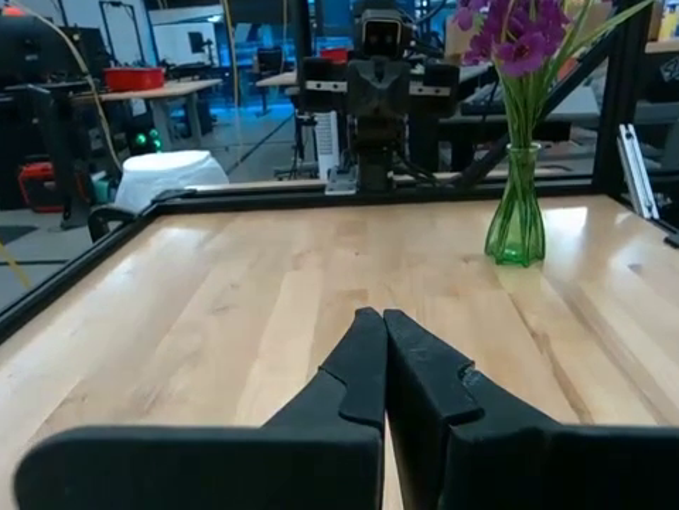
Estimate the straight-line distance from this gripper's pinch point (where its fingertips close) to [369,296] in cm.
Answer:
36.6

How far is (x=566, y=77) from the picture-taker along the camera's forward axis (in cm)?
65.4

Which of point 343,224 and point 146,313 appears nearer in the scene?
point 146,313

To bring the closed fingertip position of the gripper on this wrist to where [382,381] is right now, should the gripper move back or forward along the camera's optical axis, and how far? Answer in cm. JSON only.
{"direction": "back", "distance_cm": 3.7}

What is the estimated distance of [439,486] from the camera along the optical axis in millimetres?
65

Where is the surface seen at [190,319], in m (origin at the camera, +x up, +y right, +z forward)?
(-0.064, -0.149, 0.456)

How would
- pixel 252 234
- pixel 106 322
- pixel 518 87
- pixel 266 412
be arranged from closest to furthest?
pixel 266 412
pixel 518 87
pixel 106 322
pixel 252 234

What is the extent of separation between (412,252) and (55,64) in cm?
425.9

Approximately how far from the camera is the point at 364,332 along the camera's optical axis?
0.092 metres

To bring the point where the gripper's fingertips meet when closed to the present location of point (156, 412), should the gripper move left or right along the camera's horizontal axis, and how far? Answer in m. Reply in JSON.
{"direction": "left", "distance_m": 0.146}

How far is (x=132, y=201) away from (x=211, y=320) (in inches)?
85.70

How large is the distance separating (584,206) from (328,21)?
880 mm

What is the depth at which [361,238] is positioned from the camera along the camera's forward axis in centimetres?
61.9

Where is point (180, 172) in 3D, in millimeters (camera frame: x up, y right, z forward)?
(418, -804, 2315)

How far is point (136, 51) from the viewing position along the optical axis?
15.480ft

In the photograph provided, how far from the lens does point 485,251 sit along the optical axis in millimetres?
547

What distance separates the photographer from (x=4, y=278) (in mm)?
2669

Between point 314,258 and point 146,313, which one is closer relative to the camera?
point 146,313

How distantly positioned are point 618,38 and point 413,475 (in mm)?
763

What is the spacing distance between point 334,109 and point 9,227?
3880mm

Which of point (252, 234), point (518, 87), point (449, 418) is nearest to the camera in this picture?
point (449, 418)

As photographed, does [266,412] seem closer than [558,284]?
Yes

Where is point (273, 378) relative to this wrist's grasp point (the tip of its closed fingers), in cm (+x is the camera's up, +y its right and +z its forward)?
(-7.9, -6.3, 25.5)

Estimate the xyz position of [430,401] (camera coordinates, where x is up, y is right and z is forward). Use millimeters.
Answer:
(-22, 13, 67)

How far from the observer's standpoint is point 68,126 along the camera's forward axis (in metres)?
3.580

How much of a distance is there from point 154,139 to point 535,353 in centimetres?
471.5

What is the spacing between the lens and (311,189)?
31.20 inches
